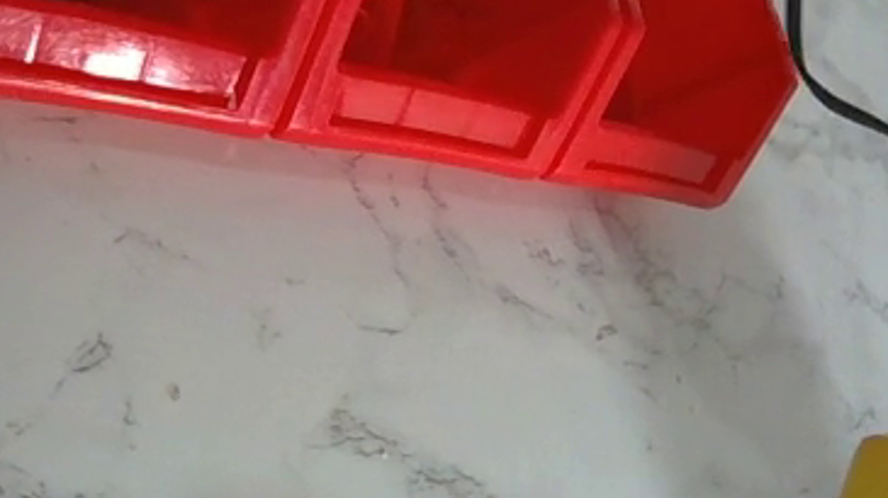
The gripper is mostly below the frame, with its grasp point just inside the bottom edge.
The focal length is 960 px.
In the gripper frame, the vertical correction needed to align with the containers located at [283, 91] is 4 cm down.
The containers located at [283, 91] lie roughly 20 cm from the fingertips.
